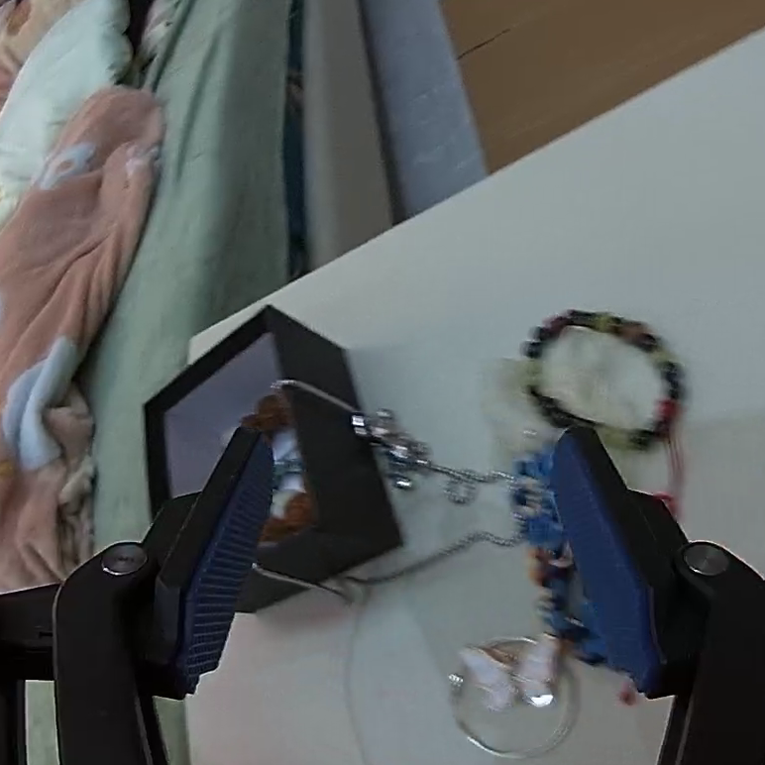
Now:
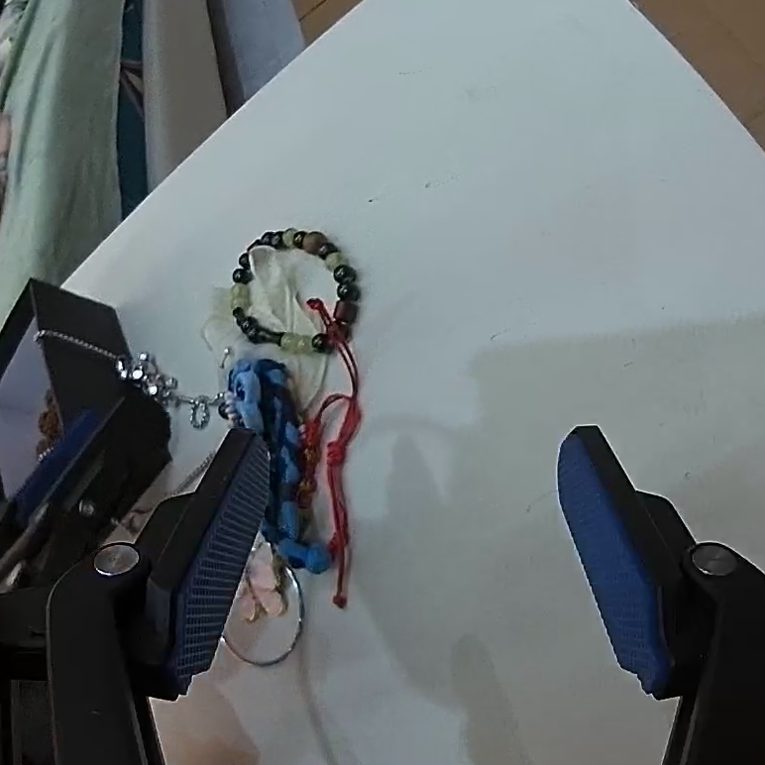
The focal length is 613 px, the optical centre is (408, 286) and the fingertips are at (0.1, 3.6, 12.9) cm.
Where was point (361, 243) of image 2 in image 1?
[681, 339]
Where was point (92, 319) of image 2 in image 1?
[323, 361]
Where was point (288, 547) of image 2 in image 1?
[593, 645]
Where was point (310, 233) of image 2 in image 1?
[629, 322]
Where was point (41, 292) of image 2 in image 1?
[275, 326]
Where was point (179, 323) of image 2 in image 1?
[433, 383]
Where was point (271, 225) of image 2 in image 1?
[573, 304]
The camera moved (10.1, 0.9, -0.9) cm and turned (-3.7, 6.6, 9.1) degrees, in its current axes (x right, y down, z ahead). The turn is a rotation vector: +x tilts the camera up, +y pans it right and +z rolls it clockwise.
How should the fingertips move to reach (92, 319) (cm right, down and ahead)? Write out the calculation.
Same point in image 1: (323, 361)
Lens distortion: too large to triangulate
Depth by eye ≈ 30.0 cm
Right of the camera ≈ -17.1 cm
Down from the camera ≈ 1.8 cm
Offset = (right, down, depth) − fingertips = (-17.1, 1.8, 30.0) − (0.1, 3.6, 12.9) = (-17.2, -1.8, 17.1) cm
If I closed now, would that point be between the fingertips? no
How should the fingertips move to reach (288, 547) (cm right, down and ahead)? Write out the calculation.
Same point in image 1: (593, 645)
Lens distortion: too large to triangulate
Depth by eye ≈ 19.5 cm
Right of the camera ≈ -4.1 cm
Down from the camera ≈ 9.0 cm
Offset = (right, down, depth) − fingertips = (-4.1, 9.0, 19.5) − (0.1, 3.6, 12.9) = (-4.2, 5.4, 6.6) cm
If I closed now, would that point be between the fingertips? no
